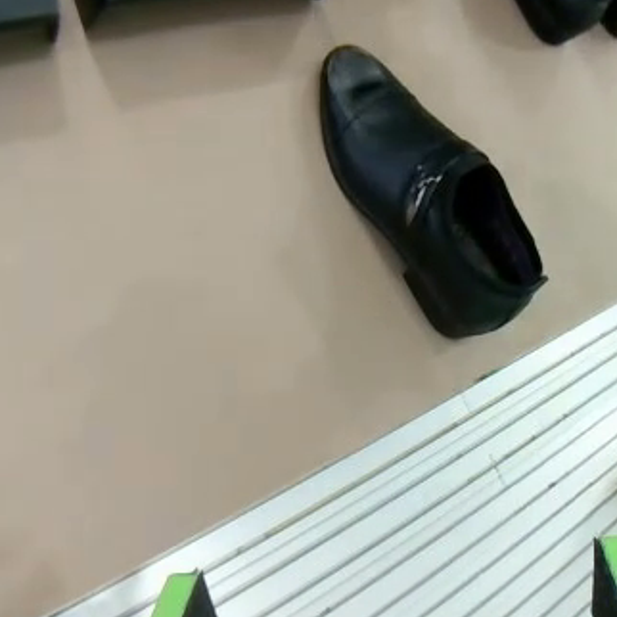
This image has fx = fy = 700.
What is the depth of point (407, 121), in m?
0.542
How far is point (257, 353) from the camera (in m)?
0.497
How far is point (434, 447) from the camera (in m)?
0.718
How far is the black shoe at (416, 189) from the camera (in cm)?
55.6
